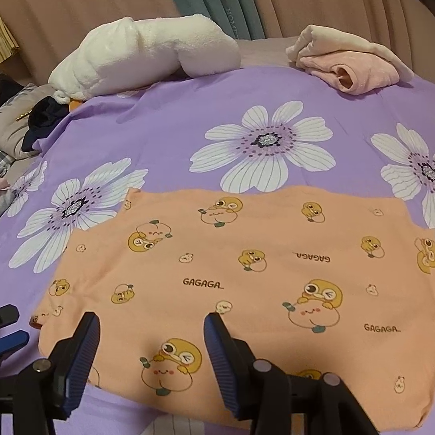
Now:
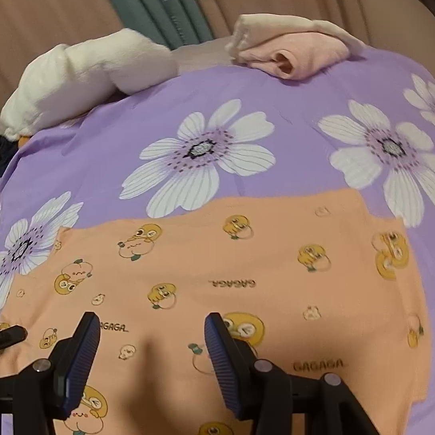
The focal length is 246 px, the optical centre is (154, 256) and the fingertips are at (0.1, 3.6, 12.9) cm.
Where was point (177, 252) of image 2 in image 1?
[261, 225]
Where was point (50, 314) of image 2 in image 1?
[123, 270]
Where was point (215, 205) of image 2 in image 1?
[291, 191]
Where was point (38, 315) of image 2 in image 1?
[107, 270]
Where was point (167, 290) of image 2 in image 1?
[257, 256]
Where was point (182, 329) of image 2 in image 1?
[275, 289]
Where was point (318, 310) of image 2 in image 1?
[376, 288]
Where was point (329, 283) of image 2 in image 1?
[384, 269]
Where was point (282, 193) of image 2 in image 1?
[343, 192]
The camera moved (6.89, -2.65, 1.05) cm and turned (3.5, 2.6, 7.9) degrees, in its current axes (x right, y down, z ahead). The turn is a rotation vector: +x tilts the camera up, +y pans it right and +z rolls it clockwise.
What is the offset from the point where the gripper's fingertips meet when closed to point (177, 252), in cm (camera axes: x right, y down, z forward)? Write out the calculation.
In image 1: (261, 225)
Lens distortion: too large to triangulate
Depth by eye ≈ 21.6 cm
Right of the camera = (x - centre x) * depth / focal length = (177 - 154) * 21.6 / 246 = 2.0 cm
Down from the camera = (y - centre y) * depth / focal length = (252 - 256) * 21.6 / 246 = -0.4 cm
From the fingertips = (right, down, depth) - fingertips = (2.0, -0.4, 21.6) - (0.1, 3.6, 12.9) = (1.9, -4.0, 8.7) cm
Is that point where the fingertips would close? no
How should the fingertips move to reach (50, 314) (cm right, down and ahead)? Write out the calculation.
In image 1: (123, 270)
Lens distortion: too large to triangulate
Depth by eye ≈ 23.9 cm
Right of the camera ≈ -10.9 cm
Down from the camera ≈ 6.1 cm
From the fingertips = (right, down, depth) - fingertips = (-10.9, 6.1, 23.9) - (0.1, 3.6, 12.9) = (-11.0, 2.5, 11.0) cm
Is that point where the fingertips would close? no
